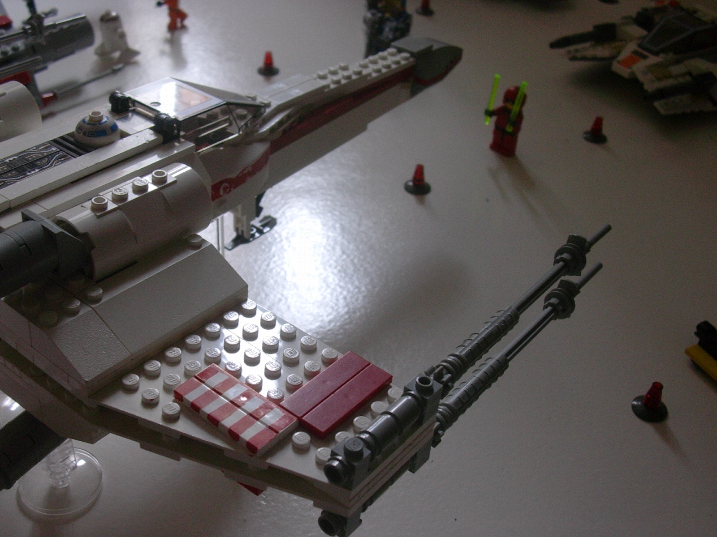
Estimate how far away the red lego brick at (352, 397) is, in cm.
26.0
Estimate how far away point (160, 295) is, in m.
0.273
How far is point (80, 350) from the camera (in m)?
0.251
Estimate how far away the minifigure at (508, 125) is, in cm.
59.7
